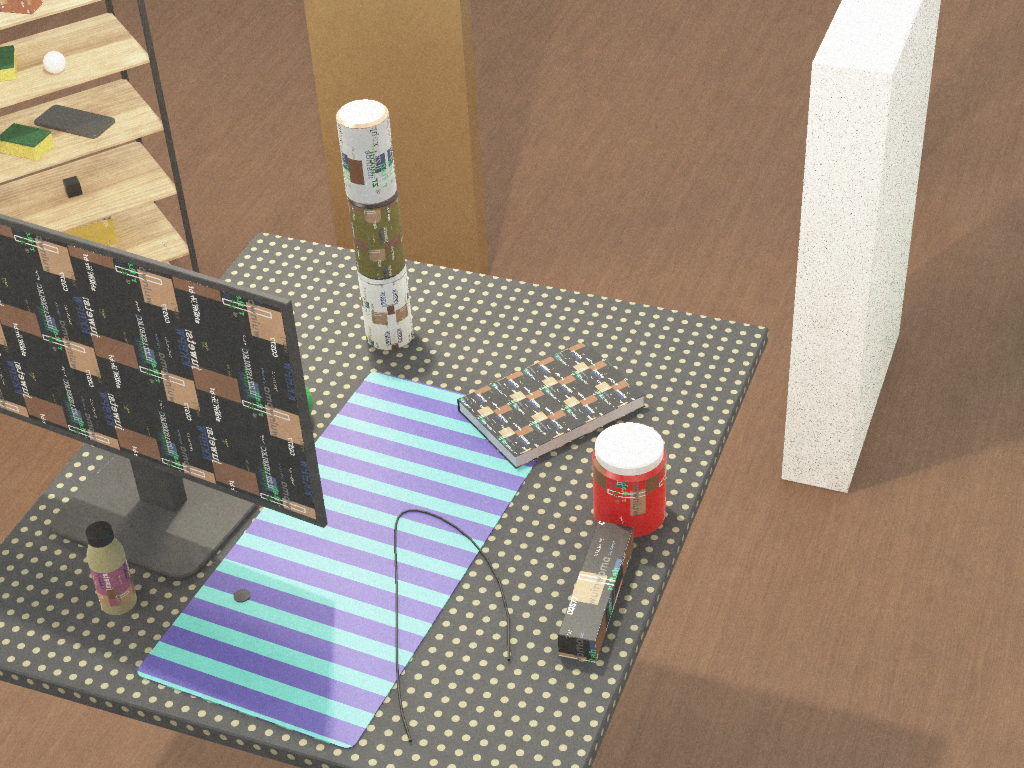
Taking depth into account, the box near <595, 592> and the monitor near <156, 394> are 2 feet apart.
The monitor near <156, 394> has a depth from the camera of 7 feet.
The can near <366, 152> is at a depth of 7 feet.
The box near <595, 592> sits 6 feet from the camera.
